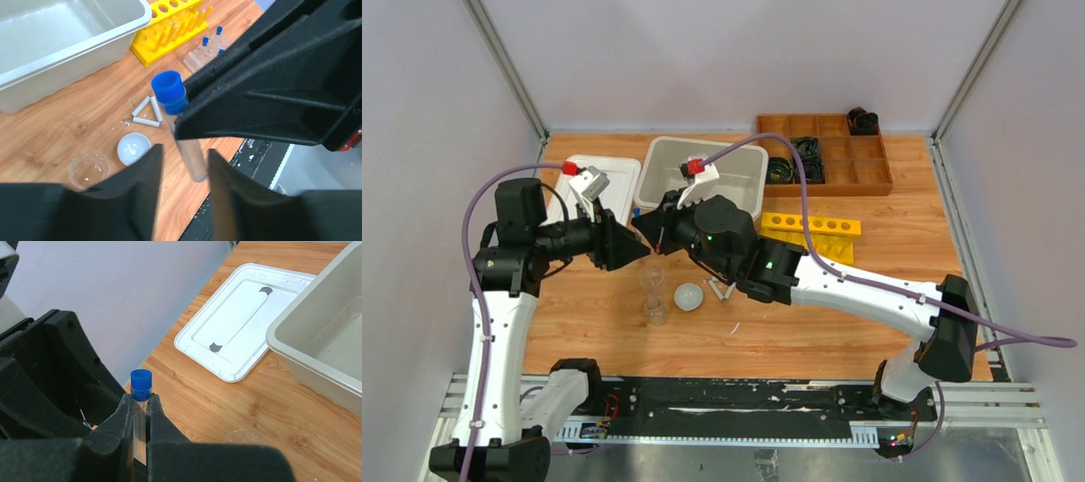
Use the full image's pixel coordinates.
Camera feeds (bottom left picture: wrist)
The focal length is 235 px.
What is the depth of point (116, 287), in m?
0.571
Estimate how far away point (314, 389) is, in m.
0.384
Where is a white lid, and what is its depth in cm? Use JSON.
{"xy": [245, 317], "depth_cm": 54.7}
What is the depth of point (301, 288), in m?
0.500
